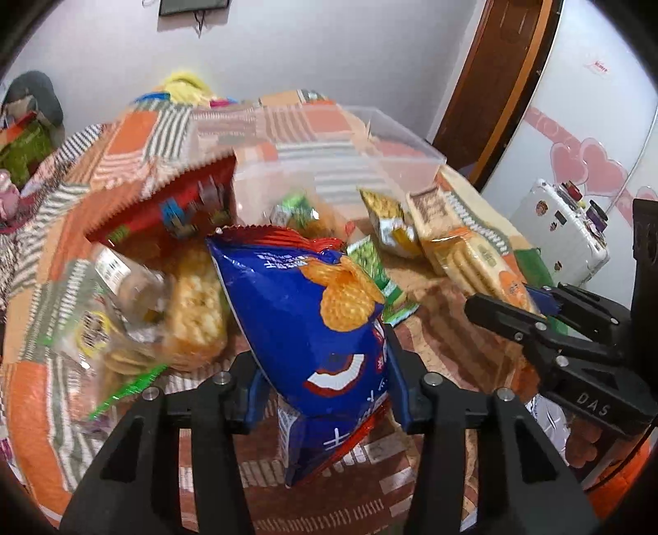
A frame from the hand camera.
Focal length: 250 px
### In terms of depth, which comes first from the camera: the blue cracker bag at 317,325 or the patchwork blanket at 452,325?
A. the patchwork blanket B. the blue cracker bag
B.

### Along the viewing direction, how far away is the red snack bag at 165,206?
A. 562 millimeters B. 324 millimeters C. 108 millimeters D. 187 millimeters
C.

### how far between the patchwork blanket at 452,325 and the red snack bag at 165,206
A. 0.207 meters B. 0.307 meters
A.

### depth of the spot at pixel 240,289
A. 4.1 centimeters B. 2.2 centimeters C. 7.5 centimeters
C.

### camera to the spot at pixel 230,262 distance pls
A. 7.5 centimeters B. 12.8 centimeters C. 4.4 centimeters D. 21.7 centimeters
A.

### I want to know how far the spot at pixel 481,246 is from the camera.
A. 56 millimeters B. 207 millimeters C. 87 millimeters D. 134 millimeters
D.

